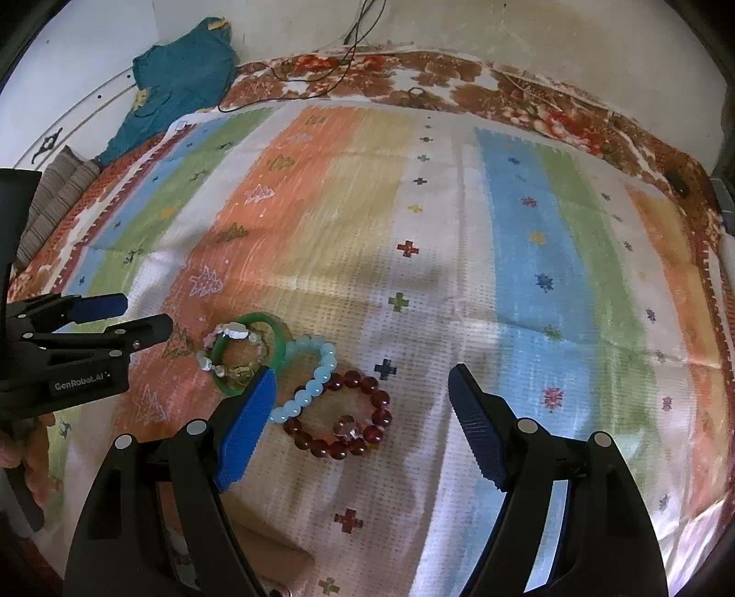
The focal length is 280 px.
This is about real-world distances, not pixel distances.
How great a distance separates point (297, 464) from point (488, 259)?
24.1cm

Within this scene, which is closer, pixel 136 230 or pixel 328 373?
pixel 328 373

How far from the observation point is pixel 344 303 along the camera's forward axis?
232 mm

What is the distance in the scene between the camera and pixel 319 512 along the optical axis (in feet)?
0.500

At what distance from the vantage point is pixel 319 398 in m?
0.195

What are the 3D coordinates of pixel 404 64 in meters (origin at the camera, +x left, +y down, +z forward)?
(-0.097, -0.603, 0.531)

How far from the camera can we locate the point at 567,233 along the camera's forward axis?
0.909 feet

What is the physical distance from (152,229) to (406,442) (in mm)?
394

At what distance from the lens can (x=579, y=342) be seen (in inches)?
8.10

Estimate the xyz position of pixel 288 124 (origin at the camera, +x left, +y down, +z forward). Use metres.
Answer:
(0.137, -0.307, 0.410)

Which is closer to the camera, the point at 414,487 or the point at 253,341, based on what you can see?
the point at 414,487

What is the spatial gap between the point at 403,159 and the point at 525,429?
0.357m

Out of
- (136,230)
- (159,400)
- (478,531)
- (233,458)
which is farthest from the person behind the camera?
(136,230)

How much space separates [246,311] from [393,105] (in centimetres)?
47.6

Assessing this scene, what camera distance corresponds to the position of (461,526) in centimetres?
13.9

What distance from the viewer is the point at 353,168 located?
1.089 ft

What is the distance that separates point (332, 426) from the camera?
181 mm
